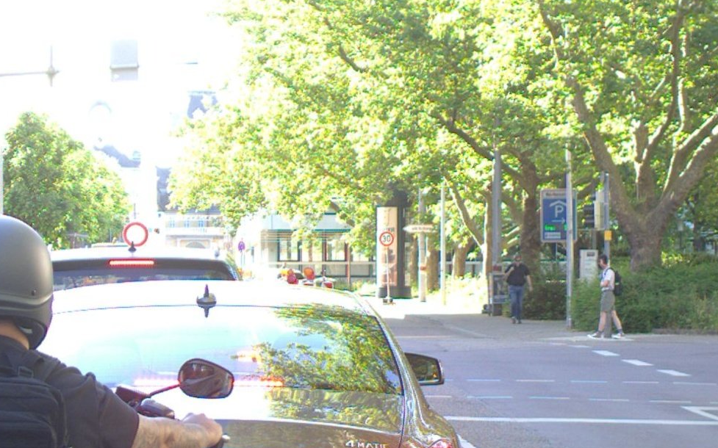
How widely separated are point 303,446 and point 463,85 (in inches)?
2538

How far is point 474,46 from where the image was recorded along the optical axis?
69.7 m

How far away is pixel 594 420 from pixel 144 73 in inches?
1111

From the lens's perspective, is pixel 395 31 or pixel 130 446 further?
pixel 395 31

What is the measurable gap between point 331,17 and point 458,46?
754 centimetres

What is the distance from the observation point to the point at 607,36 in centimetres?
6436

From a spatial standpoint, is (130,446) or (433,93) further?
(433,93)

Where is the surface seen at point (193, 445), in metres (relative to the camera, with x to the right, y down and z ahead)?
(-0.36, 0.48, 5.53)

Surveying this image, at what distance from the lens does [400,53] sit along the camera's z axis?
70749 mm

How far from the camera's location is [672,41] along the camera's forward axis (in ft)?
170

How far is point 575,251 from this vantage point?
239 feet

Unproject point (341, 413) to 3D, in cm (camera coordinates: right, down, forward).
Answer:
(-6, 62, 827)

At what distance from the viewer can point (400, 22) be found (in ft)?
231

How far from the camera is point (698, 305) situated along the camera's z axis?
54581 millimetres

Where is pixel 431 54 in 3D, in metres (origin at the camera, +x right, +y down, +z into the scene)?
(2.04, -4.74, 71.31)

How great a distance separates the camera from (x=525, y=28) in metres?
58.5

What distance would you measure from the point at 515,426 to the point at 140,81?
95.6 ft

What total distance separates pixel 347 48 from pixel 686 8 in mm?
26914

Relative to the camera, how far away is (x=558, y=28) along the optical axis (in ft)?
183

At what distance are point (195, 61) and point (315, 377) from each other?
4332cm
